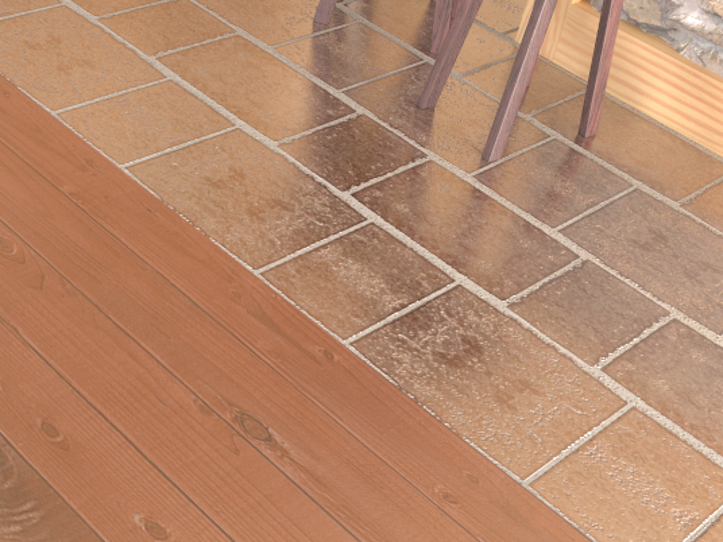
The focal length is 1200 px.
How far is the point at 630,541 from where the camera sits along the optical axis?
94.2 inches

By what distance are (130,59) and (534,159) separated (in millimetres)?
1223

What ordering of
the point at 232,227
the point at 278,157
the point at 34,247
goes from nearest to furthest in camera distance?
the point at 34,247 < the point at 232,227 < the point at 278,157

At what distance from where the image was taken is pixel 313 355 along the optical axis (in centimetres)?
264

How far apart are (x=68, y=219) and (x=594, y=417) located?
1314mm

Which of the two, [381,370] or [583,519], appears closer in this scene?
[583,519]

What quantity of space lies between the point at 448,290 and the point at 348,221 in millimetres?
336

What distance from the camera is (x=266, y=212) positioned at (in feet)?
9.99

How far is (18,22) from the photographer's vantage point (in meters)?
3.58

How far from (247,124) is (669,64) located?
135 cm

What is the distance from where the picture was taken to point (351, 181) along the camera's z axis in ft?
10.6

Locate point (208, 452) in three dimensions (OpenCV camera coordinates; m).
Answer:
(-0.30, 0.36, 2.35)

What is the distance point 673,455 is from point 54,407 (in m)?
1.32

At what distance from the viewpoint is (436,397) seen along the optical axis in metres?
2.62

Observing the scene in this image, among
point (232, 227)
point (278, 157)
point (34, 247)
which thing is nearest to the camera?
point (34, 247)

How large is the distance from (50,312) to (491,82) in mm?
1814

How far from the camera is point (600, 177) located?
3.52 meters

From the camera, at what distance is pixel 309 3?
4.07 m

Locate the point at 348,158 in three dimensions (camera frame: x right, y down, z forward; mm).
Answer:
(-37, -311, 3327)

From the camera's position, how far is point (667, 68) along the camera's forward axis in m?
3.79

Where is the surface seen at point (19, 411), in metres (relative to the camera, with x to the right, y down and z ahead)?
(-0.68, 0.28, 2.33)

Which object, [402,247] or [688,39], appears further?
[688,39]

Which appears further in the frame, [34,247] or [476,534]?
[34,247]
